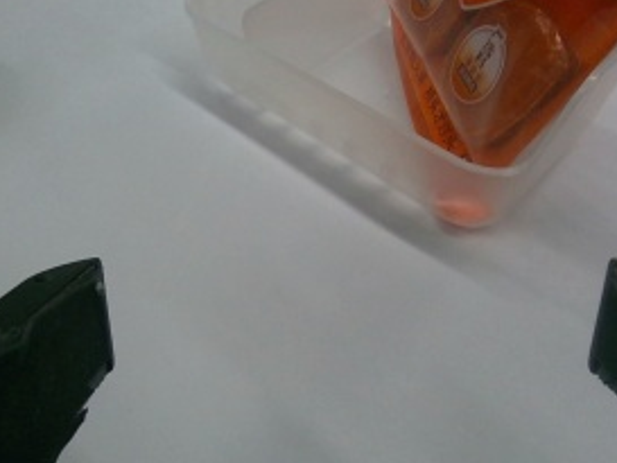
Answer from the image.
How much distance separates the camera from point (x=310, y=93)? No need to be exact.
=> 25 centimetres from the camera.
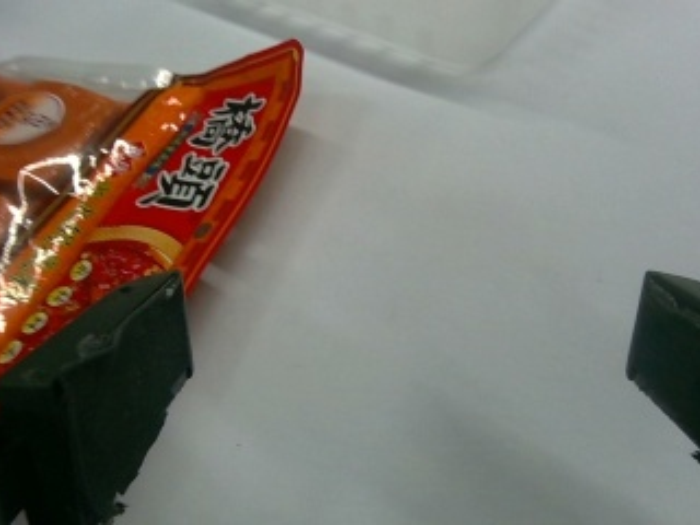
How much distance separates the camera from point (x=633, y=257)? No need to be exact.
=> 17 centimetres from the camera.
